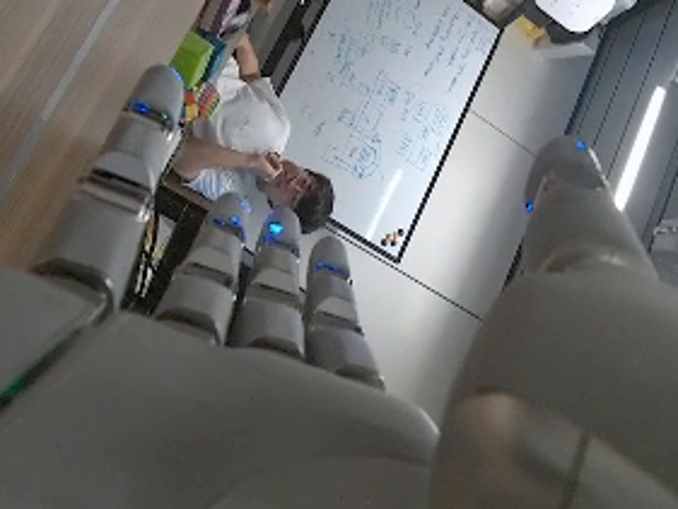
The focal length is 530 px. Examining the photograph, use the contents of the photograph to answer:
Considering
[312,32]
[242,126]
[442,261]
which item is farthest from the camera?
[442,261]

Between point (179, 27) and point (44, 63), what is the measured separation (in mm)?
293

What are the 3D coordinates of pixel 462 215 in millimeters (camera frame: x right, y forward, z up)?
(618, 2595, 182)

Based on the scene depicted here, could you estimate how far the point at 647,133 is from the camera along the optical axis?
2014 mm

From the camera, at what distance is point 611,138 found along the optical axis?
2.42 meters

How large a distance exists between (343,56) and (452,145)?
0.60 metres

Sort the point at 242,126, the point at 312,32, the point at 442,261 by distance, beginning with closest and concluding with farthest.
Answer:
the point at 242,126, the point at 312,32, the point at 442,261

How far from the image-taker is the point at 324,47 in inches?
85.98

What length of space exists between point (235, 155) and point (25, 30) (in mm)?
1351

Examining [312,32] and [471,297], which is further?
[471,297]

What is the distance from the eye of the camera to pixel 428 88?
229.6 cm

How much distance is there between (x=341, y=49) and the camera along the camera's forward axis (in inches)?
86.56

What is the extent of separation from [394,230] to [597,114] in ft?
4.11

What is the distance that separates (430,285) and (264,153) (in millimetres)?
1181

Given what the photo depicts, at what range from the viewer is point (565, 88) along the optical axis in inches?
105.82

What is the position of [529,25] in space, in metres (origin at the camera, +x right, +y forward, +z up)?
(0.949, 2.526, 1.051)

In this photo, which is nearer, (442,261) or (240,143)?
(240,143)

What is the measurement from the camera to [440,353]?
262.8 cm

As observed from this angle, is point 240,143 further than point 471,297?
No

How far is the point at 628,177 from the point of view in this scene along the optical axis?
2.00 metres

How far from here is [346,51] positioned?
2.21m

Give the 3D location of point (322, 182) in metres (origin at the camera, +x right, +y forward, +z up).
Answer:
(-0.052, 1.900, 0.243)

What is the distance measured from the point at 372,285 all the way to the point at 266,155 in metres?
0.96
